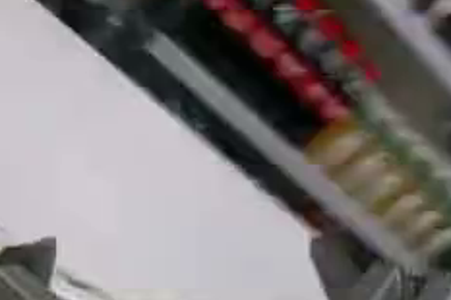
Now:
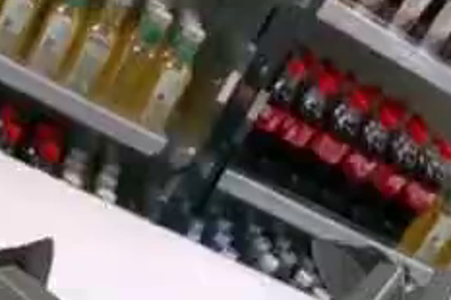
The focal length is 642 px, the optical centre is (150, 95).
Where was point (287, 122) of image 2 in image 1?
[231, 6]
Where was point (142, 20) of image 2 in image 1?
out of view
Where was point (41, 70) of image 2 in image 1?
out of view
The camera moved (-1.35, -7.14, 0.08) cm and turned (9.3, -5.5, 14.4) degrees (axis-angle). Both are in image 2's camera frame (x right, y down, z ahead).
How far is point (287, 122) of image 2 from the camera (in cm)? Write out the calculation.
Same point in image 1: (231, 6)
Lens distortion: small
Without the rotation = (231, 6) rotated by (-9.3, 5.5, -14.4) degrees = (281, 84)
Disparity in y = 84 - 122 = -38 px
Pixels from centre = 84 - 95 = -11 px
Depth = (focal length * move down - pixels from centre * move ahead) / disparity = (642 * (-7.14) - (-11) * 0.08) / (-38) = (-4583.88 - (-0.88)) / (-38) = -4583 / (-38) = 120.6 cm
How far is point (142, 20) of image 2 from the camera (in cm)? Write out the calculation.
Same point in image 1: out of view, so can't triangulate
Depth by eye ~ 113.0 cm
